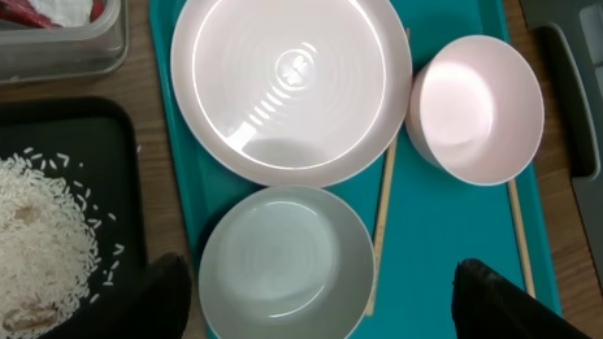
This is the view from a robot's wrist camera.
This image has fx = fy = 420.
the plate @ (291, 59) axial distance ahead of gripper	25.5cm
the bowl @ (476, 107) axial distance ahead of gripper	27.6cm
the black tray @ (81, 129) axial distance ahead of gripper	18.8cm
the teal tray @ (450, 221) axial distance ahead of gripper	22.6cm
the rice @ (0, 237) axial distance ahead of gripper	13.6cm
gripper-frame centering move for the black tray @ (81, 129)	16.7cm left, 5.7cm down
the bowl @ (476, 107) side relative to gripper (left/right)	right
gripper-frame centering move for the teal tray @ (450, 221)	11.2cm right, 16.7cm down
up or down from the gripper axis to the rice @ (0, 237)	down
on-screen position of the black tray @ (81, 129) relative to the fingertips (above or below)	above
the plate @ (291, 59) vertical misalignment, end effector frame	2.8cm down
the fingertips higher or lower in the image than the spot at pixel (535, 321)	higher
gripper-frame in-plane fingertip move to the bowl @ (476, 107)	13.7cm right, 7.9cm down
